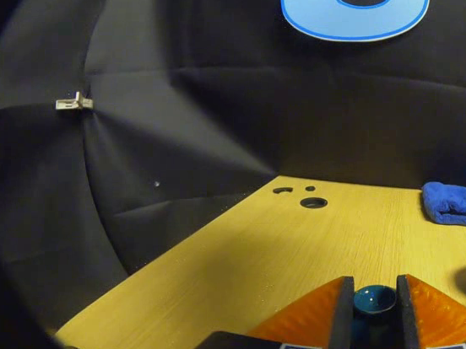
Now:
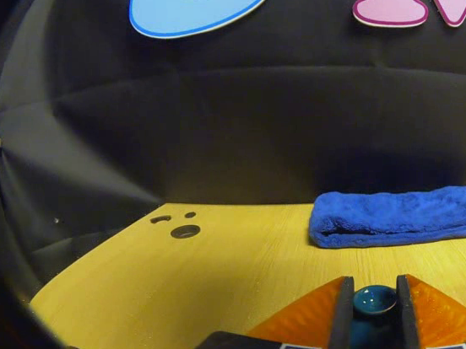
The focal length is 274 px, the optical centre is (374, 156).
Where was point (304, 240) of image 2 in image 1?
[421, 217]
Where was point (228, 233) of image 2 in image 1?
[354, 207]
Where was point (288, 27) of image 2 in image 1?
[431, 50]
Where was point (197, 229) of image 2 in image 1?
[323, 201]
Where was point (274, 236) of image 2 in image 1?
[395, 212]
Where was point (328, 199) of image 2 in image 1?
[435, 187]
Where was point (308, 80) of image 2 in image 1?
[441, 94]
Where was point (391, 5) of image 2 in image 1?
out of view
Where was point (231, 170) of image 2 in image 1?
[359, 155]
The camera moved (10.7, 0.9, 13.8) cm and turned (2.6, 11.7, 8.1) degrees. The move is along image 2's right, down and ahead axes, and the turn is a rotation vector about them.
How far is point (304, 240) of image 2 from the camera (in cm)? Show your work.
Same point in image 1: (421, 217)
Lens distortion: too large to triangulate
Estimated depth ≈ 37.4 cm
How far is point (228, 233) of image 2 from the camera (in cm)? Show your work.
Same point in image 1: (354, 207)
Lens distortion: too large to triangulate
Estimated depth ≈ 37.9 cm
